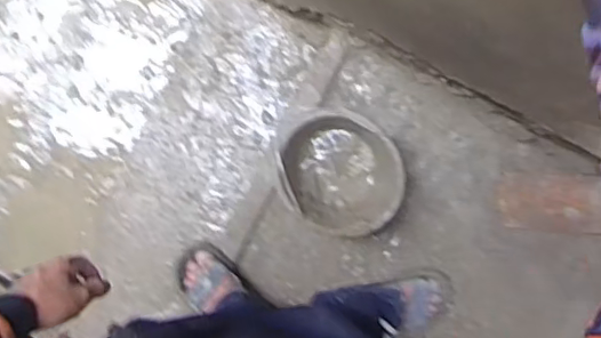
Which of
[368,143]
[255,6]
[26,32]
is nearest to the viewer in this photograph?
[368,143]

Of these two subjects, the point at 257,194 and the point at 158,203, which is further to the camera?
the point at 158,203

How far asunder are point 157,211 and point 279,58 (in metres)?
0.47

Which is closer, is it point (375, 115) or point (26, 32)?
point (375, 115)

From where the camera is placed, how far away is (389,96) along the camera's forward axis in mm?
1428

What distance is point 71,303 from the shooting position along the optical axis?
2.068 ft

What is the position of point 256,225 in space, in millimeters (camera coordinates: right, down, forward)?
(-96, 124, 1439)

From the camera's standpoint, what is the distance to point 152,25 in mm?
1690

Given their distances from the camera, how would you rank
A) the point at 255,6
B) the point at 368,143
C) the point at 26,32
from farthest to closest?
the point at 26,32, the point at 255,6, the point at 368,143

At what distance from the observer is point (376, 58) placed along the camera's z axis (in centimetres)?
141.6

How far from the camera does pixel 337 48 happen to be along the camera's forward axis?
140.5cm

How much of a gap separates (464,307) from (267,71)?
28.28 inches

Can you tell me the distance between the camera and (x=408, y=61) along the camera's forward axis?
138.8 cm

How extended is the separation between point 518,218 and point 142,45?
1.02 metres

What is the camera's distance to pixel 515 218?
1.46 m

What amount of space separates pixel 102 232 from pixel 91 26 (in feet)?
1.77

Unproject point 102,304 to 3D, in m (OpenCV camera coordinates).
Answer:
(-0.472, 0.324, 1.589)

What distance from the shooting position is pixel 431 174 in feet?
4.76

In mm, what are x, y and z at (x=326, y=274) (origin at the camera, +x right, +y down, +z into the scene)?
(58, 238, 1465)

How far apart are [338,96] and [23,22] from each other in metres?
0.99

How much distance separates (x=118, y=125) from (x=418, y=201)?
0.79 m

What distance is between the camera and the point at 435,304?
144.6cm

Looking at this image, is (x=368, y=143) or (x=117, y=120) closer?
(x=368, y=143)
